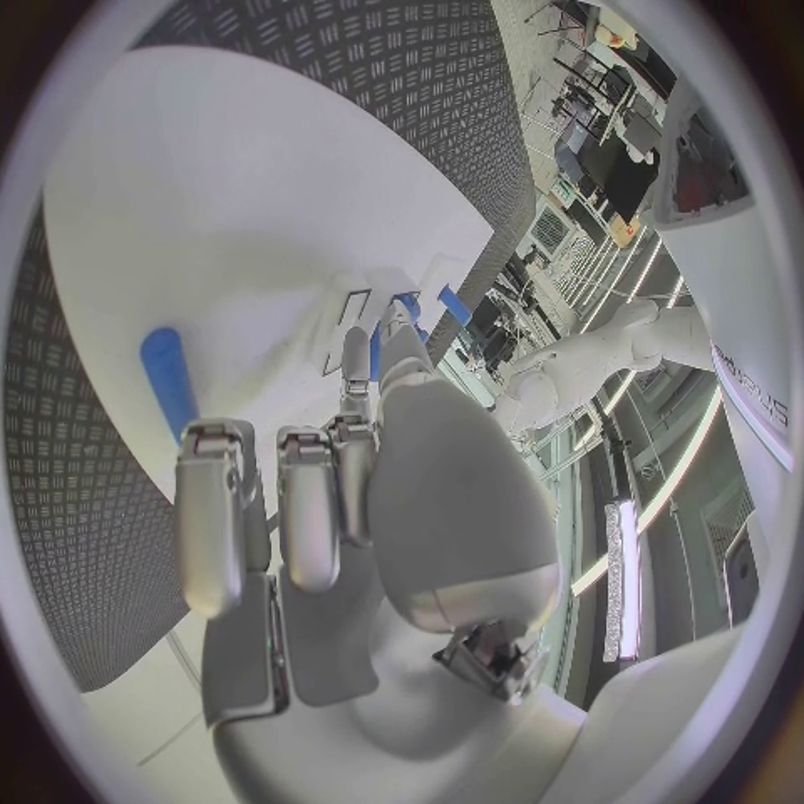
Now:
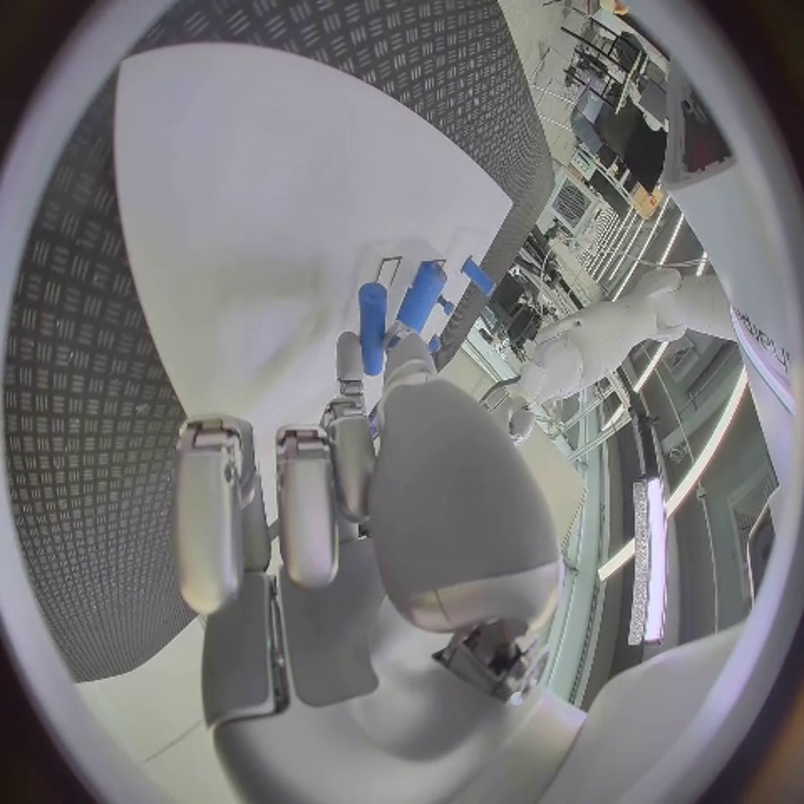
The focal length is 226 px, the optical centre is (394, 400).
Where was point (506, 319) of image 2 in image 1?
[482, 340]
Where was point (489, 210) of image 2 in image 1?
[469, 237]
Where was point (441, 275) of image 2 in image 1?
[414, 307]
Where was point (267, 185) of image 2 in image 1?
[215, 212]
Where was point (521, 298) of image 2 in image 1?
[498, 321]
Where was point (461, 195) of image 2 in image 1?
[441, 222]
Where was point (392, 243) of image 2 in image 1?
[363, 273]
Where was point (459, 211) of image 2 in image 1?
[438, 240]
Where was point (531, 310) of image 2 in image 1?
[507, 333]
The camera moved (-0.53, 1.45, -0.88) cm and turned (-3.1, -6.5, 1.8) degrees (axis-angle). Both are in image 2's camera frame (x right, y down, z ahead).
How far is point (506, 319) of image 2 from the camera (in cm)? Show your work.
Match in image 1: (482, 340)
Lens distortion: too large to triangulate
Depth by eye ≈ 157.3 cm
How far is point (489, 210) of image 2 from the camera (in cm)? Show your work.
Match in image 1: (469, 237)
Lens distortion: too large to triangulate
Depth by eye ≈ 21.1 cm
